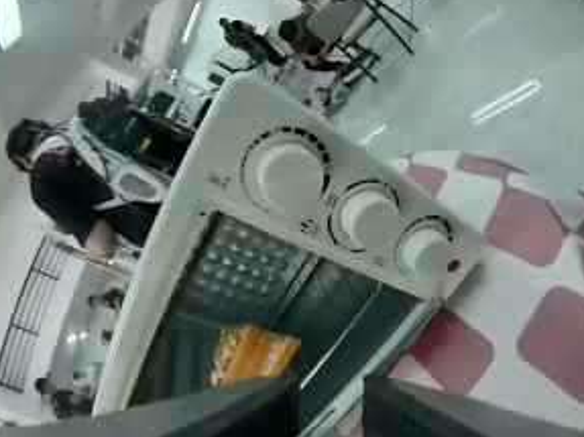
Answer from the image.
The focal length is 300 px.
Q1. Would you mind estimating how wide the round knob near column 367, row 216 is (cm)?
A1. My estimate is 4.0cm.

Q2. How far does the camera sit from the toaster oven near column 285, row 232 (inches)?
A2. Close to 7.8in.

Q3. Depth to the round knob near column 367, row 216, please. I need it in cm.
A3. About 19.0cm from the camera.

